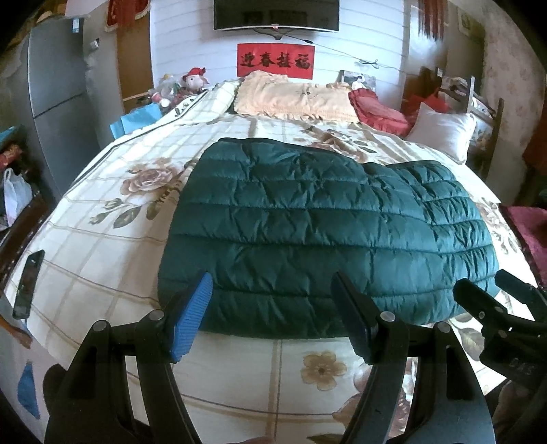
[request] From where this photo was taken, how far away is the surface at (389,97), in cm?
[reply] Its depth is about 107 centimeters.
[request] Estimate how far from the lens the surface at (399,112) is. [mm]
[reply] Approximately 931 millimeters.
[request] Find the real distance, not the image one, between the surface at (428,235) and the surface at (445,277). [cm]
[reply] Around 5 centimeters.
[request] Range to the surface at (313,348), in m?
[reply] It's 0.18 meters away.
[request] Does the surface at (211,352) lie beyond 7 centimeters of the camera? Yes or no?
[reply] yes
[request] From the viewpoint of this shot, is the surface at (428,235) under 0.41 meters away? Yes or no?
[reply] yes
